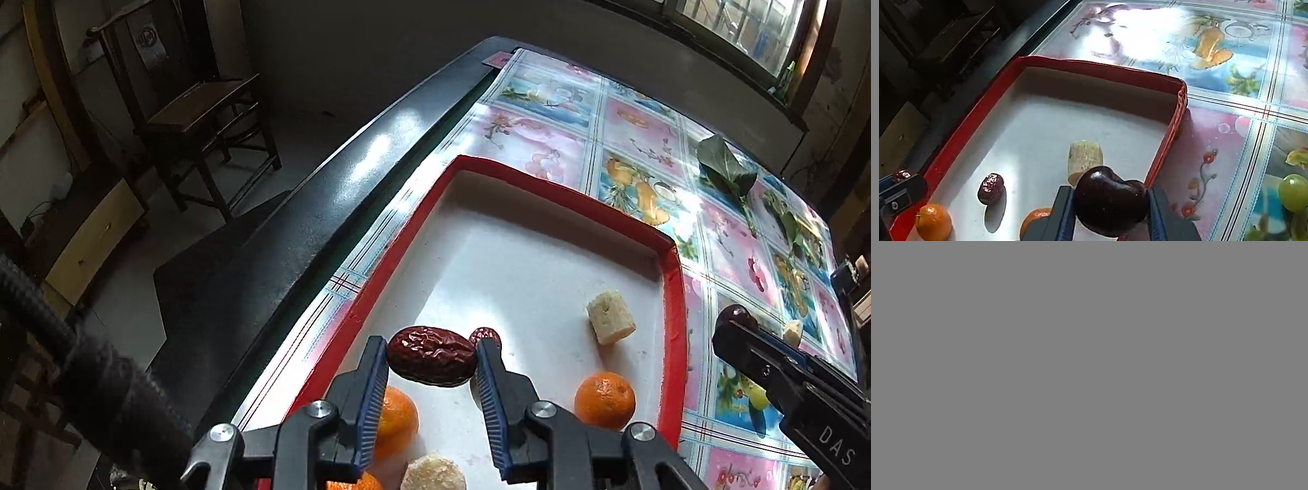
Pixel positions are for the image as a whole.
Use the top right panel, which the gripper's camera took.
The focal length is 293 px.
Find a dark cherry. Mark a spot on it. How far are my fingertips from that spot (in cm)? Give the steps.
Where the fingertips would meet: at (1111, 202), depth: about 12.9 cm
Dark cherry: at (1110, 201), depth: about 11.0 cm
Ahead = object depth - fingertip depth = 11.0 - 12.9 = -1.9 cm
Right of the fingertips: about 0.0 cm
Down from the fingertips: about -0.6 cm
Total distance = sqrt(ahead^2 + right^2 + down^2) = sqrt((-1.9)^2 + 0.0^2 + (-0.6)^2) = 2.0 cm
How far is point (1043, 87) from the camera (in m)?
0.311
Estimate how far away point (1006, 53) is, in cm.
38.6
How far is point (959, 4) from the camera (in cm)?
150.6
